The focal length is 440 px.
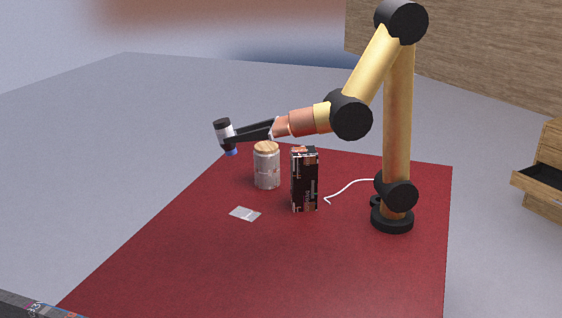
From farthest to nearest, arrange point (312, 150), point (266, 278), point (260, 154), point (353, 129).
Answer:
1. point (260, 154)
2. point (312, 150)
3. point (266, 278)
4. point (353, 129)

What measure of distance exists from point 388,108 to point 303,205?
40.9 centimetres

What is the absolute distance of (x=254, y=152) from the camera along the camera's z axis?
143.5 cm

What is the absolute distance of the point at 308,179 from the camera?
130.0 centimetres

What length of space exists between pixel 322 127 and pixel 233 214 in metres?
0.477

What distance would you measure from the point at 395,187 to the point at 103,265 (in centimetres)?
79.2

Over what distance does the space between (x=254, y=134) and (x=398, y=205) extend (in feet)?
1.487

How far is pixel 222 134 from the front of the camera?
1066mm

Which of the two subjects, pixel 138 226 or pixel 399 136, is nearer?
pixel 399 136

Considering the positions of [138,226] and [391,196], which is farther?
[138,226]

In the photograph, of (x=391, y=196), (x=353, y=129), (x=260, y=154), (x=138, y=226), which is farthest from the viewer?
(x=138, y=226)

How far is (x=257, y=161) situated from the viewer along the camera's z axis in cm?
142.6

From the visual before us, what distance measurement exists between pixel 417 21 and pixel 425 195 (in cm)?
63.1

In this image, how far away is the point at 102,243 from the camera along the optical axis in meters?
2.561

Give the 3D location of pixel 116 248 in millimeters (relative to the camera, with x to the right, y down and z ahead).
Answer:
(-941, 509, 2520)

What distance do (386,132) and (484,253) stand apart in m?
1.643

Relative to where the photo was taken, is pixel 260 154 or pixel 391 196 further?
pixel 260 154

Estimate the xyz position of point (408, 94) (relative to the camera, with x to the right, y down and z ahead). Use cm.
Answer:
(31.2, -15.8, 107.9)

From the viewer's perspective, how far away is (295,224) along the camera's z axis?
1.292 metres

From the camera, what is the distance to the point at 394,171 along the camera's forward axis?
1.175 m

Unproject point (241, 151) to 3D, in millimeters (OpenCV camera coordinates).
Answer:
(-156, -30, 1740)

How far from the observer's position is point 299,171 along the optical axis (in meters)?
1.285

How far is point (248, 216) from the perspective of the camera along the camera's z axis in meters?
1.328
